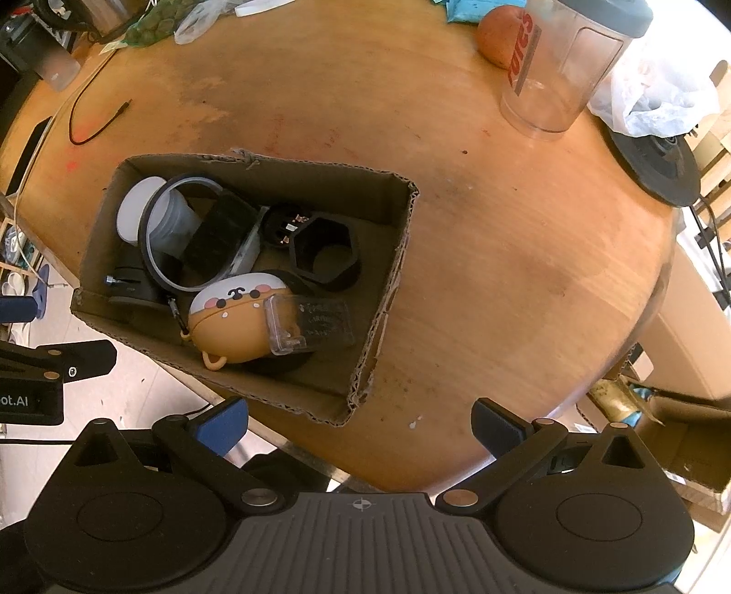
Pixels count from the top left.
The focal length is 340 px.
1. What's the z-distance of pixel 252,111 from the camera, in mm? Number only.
287
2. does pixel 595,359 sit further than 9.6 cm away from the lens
yes
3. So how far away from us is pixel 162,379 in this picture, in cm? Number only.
102.3
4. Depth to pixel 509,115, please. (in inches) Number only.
10.1
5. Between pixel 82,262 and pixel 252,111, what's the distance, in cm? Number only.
21.5
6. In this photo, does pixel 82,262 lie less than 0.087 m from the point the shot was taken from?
no
